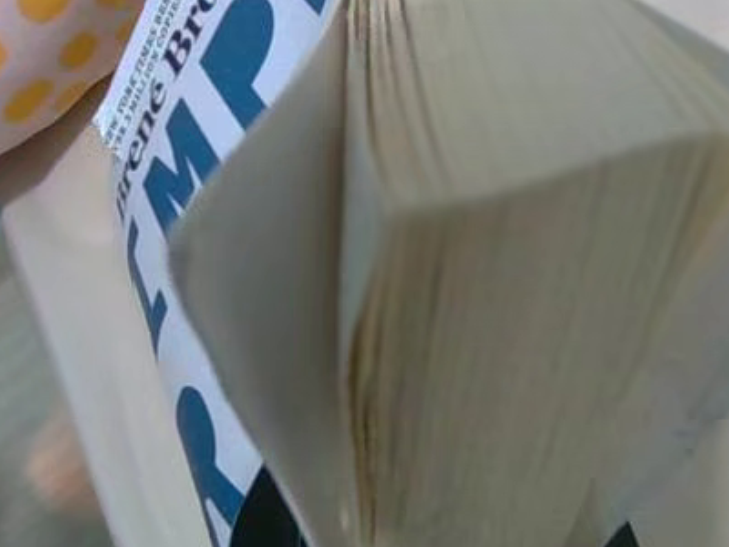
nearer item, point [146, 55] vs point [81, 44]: Point [146, 55]
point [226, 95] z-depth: 166 millimetres
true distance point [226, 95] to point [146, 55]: 45 millimetres
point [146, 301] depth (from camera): 183 millimetres
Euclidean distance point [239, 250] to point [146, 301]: 127 millimetres
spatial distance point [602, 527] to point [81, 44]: 252 millimetres
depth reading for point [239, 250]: 64 millimetres
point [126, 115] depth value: 204 millimetres
